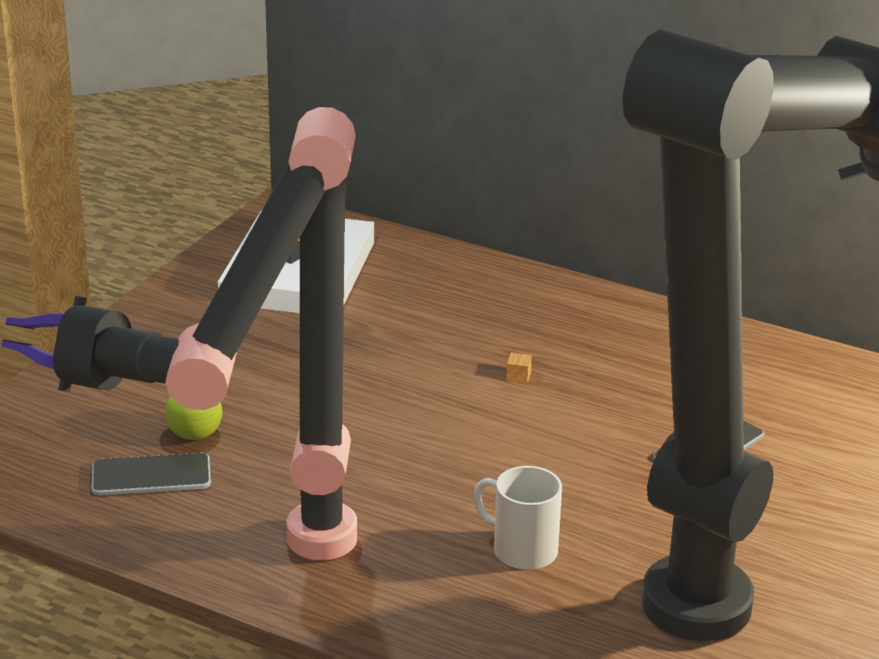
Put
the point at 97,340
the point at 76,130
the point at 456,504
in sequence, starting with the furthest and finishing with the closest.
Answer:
the point at 76,130 → the point at 456,504 → the point at 97,340

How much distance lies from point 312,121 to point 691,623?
2.385ft

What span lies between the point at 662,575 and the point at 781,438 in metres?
0.398

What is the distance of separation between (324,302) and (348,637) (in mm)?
396

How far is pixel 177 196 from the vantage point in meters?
5.184

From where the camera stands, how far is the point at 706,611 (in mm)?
2234

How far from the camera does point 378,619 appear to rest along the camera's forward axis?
2.266 metres

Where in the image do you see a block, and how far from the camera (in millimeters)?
(518,368), 2697 millimeters

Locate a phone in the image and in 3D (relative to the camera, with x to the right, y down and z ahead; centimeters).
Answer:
[150,474], at (-37.6, 18.8, 249.3)

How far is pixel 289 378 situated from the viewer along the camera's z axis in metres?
2.708

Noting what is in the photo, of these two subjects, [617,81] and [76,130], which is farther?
[76,130]

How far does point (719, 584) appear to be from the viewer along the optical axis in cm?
223.5

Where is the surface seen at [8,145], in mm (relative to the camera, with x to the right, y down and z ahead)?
(-817, -349, 3624)

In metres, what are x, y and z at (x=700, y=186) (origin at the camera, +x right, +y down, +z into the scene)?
(0.255, -0.140, 1.871)

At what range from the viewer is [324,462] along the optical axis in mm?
2285

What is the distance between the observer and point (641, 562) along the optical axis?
2.366 m

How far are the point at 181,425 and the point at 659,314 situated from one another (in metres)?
0.769

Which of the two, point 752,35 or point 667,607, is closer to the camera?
point 667,607

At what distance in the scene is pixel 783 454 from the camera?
2.571 meters
